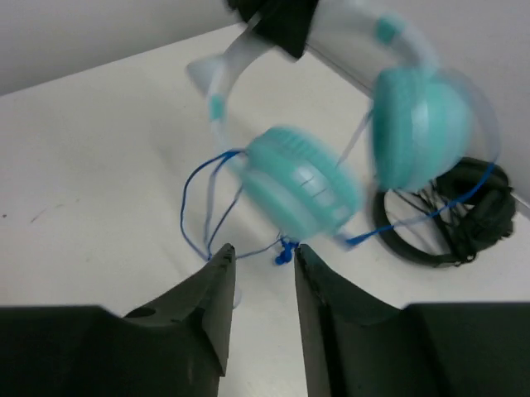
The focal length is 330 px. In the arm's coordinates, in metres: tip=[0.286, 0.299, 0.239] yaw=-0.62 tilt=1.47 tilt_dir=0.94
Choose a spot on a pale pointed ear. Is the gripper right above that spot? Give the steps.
Pale pointed ear: pixel (207, 68)
Spot straight below the gripper: (242, 358)
Offset right in the picture ≈ -0.045 m
Offset up in the picture ≈ 0.177 m
Picture right, in the arm's axes = (cos(yaw), sin(yaw)) = (cos(-0.62), sin(-0.62)) = (0.814, -0.581)
Picture up, in the arm's axes = (-sin(yaw), cos(yaw)) = (0.581, 0.814)
Move = offset right × picture right + offset up × picture up = -0.045 × (0.814, -0.581) + 0.177 × (0.581, 0.814) = (0.066, 0.170) m
Goal = tip + move = (0.286, 0.299) + (0.066, 0.170) = (0.352, 0.469) m
Length of the move = √(0.066² + 0.170²) = 0.182 m
Lined up (within 0.02 m)? 0.182 ≥ 0.02, so no
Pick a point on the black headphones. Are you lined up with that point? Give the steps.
Black headphones: pixel (474, 229)
Spot straight below the gripper: (242, 358)
Offset right in the picture ≈ 0.281 m
Offset up in the picture ≈ 0.139 m
Picture right, in the arm's axes = (cos(yaw), sin(yaw)) = (cos(-0.62), sin(-0.62)) = (0.814, -0.581)
Picture up, in the arm's axes = (-sin(yaw), cos(yaw)) = (0.581, 0.814)
Move = offset right × picture right + offset up × picture up = 0.281 × (0.814, -0.581) + 0.139 × (0.581, 0.814) = (0.309, -0.050) m
Goal = tip + move = (0.286, 0.299) + (0.309, -0.050) = (0.595, 0.249) m
Length of the move = √(0.309² + (-0.050)²) = 0.313 m
Lined up (within 0.02 m)? 0.313 ≥ 0.02, so no
